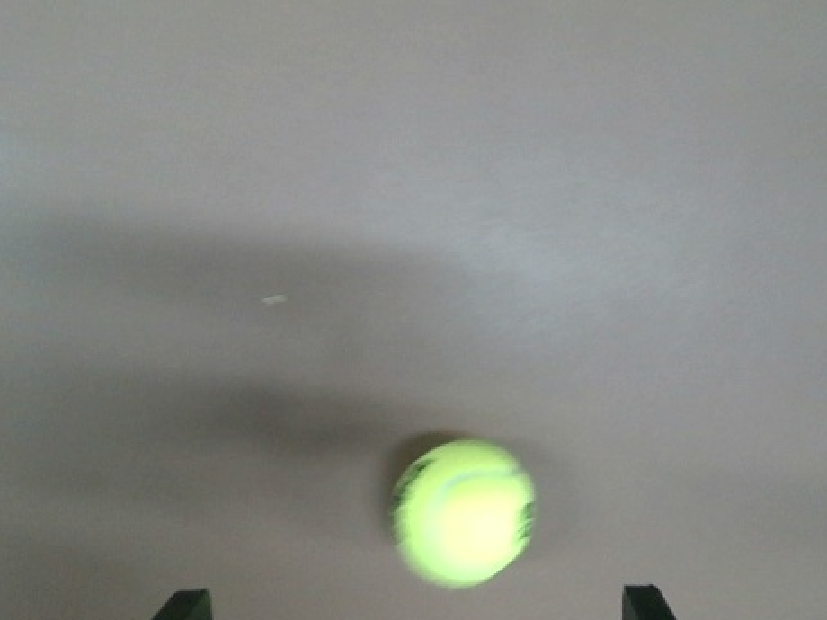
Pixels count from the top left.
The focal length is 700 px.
The real-world width of the ball is close to 7.0 cm.
The distance from the camera to the ball is 33.1 cm.
